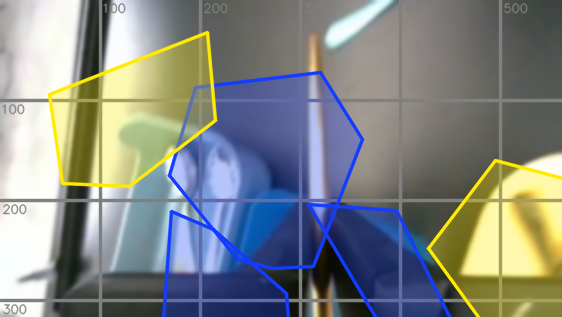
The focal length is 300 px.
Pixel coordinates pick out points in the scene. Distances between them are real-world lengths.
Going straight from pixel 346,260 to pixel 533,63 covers 9.3 in.
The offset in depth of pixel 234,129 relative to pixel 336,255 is 9.1 in.
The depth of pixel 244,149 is 11.4 in.
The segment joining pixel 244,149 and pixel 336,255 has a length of 8.5 in.
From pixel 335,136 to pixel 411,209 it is 3.5 in.
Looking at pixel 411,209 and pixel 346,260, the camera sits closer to pixel 346,260.
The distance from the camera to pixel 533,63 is 8.3 in.
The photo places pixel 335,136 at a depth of 10.6 in.
